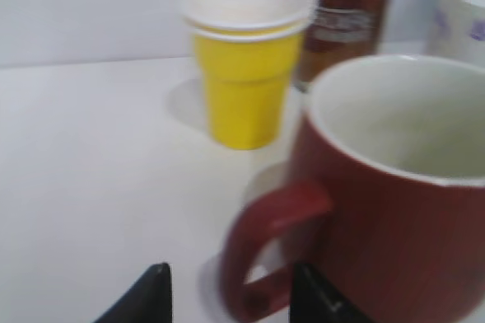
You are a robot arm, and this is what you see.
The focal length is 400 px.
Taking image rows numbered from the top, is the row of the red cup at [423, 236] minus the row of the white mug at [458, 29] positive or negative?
Positive

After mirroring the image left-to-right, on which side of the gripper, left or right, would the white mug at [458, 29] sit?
Left

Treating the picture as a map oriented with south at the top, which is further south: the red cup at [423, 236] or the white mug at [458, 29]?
The white mug

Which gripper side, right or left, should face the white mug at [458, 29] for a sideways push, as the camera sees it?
Right

